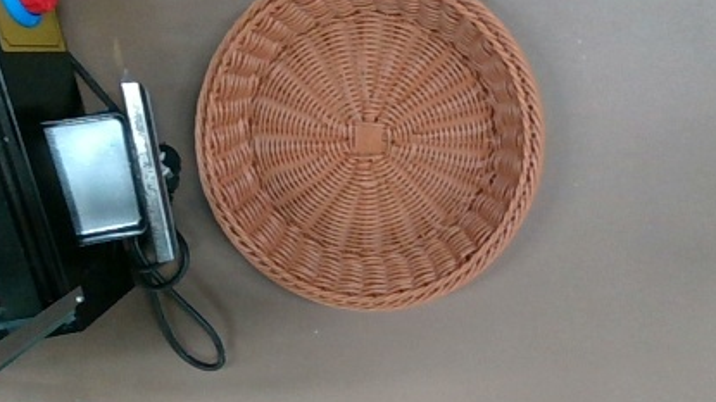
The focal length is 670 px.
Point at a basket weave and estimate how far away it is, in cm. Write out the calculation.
Pixel: (371, 111)
Opposite edges: (197, 136), (542, 136)
Size in the image = 542 - 197 = 345 px
Physical size ≈ 28.7 cm
Depth = focal length * physical size / size in the image = 670 * 28.7 / 345 = 55.7 cm
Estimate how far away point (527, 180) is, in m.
0.556
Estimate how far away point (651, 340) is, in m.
0.643
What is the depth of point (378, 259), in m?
0.620
